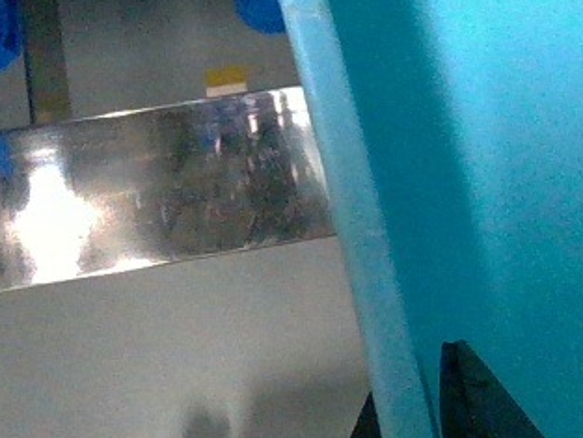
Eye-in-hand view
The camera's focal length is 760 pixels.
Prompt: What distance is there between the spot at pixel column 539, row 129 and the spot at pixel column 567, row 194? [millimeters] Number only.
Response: 15

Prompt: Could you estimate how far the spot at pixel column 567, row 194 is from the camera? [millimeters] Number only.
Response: 152

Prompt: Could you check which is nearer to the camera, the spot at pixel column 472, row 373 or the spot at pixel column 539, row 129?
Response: spot at pixel column 472, row 373

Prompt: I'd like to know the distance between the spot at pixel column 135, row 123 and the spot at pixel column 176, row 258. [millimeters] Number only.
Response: 32

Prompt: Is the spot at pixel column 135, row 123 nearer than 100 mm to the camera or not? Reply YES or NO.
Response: NO

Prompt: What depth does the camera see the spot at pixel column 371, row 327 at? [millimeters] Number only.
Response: 80

